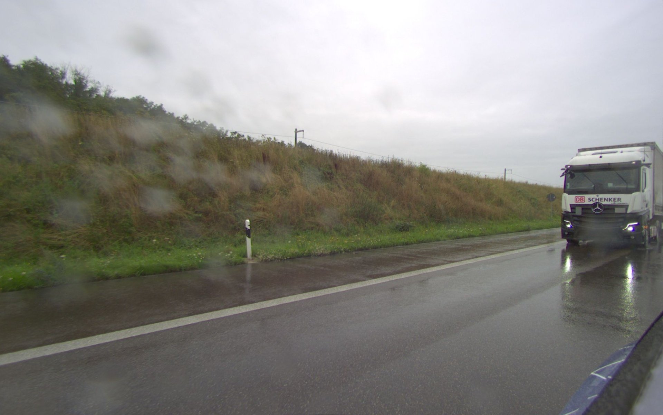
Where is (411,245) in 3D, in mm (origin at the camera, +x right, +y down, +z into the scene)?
(3336, 1602, 13550)

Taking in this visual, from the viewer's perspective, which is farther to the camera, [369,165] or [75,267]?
[369,165]

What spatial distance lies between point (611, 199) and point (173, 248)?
15.1 meters

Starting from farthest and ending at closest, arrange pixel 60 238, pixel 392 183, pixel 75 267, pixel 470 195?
pixel 470 195
pixel 392 183
pixel 60 238
pixel 75 267

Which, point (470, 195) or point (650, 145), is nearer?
point (650, 145)

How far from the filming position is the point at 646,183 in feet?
40.1

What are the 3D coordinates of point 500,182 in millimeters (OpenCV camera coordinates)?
(18809, -2192, 37183)

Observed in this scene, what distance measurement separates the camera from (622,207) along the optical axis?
1227cm

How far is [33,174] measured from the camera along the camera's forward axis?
10465 millimetres

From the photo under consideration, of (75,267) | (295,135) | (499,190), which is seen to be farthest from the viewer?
(295,135)

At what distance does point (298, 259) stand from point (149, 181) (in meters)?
6.12

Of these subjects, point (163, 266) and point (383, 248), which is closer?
point (163, 266)

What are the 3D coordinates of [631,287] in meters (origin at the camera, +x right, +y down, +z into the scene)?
(10.68, 2.84, 12.03)

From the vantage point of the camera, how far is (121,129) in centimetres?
1470

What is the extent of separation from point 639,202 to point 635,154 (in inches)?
67.7

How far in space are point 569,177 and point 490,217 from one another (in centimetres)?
1249

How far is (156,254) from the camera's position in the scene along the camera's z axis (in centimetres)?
955

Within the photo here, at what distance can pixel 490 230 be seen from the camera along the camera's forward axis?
18266mm

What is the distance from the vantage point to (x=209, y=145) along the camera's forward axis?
54.7ft

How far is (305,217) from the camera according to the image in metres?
15.1

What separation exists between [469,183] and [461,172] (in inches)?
161

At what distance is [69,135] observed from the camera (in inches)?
521

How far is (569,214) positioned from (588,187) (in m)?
1.18
